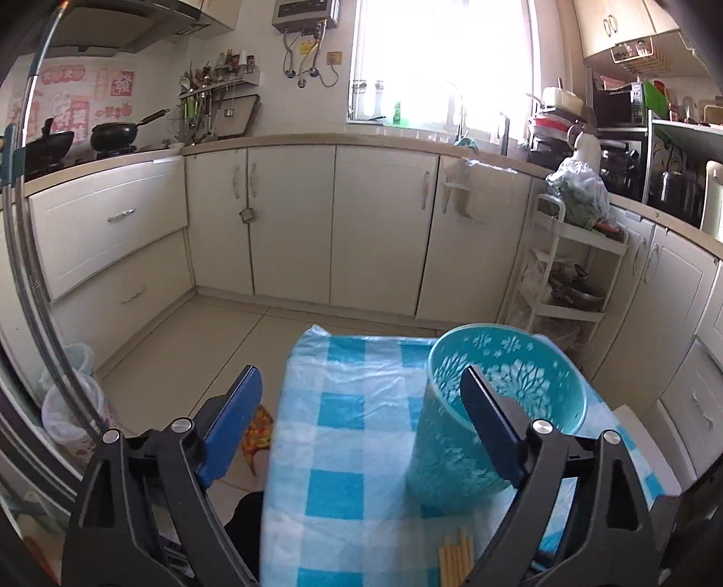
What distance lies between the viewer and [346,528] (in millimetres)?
185

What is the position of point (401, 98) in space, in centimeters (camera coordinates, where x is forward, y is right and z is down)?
(124.9, 23.4, -107.6)

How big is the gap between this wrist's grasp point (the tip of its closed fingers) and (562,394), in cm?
17.7

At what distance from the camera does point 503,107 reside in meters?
1.17

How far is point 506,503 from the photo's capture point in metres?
0.20

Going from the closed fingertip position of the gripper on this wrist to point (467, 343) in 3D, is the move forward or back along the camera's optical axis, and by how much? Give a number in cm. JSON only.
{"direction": "forward", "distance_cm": 9.5}

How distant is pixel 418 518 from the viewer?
196 mm

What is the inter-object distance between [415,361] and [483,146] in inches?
54.94

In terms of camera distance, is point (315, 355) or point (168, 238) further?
point (168, 238)

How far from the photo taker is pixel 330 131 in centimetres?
133.2

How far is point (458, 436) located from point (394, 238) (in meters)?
0.93

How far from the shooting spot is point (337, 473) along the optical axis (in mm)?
240

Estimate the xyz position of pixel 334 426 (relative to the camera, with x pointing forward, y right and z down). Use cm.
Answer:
(29.5, -2.9, 15.3)

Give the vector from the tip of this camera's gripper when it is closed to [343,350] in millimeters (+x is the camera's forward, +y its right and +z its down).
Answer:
(279, -24, 50)

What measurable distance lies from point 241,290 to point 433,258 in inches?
34.63

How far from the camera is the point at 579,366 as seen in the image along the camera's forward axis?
0.86m

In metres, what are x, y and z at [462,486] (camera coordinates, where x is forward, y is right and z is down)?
(0.158, 0.076, 0.142)

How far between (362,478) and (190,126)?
6.061 feet

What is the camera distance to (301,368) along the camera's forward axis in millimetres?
371

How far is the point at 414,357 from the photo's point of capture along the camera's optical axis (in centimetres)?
40.5

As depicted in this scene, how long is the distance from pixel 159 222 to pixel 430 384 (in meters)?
1.21

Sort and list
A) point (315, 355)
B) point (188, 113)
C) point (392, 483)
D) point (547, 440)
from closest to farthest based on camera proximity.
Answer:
point (547, 440) → point (392, 483) → point (315, 355) → point (188, 113)

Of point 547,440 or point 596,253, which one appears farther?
point 596,253

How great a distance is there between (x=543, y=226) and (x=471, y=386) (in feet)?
3.00

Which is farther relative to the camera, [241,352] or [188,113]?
[188,113]

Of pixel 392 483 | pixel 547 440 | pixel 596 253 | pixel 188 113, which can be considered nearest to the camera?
pixel 547 440

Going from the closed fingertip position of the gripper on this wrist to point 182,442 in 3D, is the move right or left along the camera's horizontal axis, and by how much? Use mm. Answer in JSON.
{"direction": "left", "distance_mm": 52}
